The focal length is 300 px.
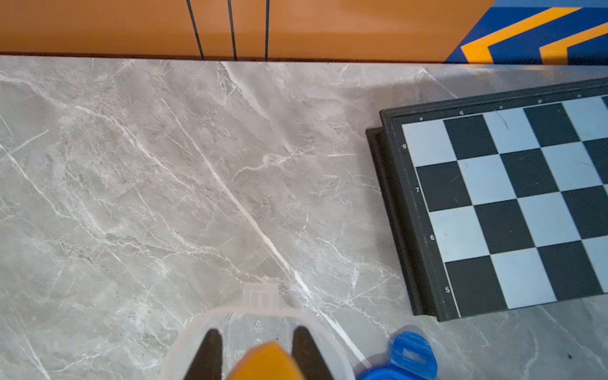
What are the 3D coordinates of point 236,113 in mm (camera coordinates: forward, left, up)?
(289, 69, 72)

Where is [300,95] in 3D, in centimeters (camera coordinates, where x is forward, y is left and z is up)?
(30.3, 0.6, 9.1)

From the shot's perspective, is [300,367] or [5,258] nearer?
[300,367]

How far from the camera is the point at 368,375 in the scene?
0.243 metres

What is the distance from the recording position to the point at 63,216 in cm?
24.1

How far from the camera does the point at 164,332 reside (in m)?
0.233

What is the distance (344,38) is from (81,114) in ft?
0.910

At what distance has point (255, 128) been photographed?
0.287 metres

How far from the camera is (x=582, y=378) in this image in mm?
275

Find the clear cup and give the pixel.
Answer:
(178,355)

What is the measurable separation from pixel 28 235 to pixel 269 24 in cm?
28.9

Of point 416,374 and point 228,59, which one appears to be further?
point 228,59

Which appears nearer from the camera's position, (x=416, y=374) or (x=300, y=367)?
(x=300, y=367)

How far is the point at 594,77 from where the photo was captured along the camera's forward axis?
0.364 metres

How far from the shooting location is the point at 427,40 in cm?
32.5

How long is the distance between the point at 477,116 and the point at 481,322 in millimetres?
160

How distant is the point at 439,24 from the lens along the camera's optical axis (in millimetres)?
306

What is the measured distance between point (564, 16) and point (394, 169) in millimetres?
220
